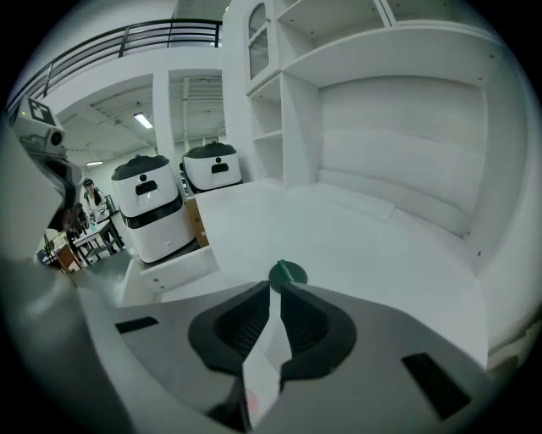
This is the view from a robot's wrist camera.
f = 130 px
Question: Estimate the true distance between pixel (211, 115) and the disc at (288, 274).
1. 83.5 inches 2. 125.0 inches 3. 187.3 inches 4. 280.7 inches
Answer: 3

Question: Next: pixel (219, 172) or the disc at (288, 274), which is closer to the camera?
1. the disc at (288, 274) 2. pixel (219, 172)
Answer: 1

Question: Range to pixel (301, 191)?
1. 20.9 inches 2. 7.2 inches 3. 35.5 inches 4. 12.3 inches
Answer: 1

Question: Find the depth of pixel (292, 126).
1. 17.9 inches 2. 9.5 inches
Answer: 1

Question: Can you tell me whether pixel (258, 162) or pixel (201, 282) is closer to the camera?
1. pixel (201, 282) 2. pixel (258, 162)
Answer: 1

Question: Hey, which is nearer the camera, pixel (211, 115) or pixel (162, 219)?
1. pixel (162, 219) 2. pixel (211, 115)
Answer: 1

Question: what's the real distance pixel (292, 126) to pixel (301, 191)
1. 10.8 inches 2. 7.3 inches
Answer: 1

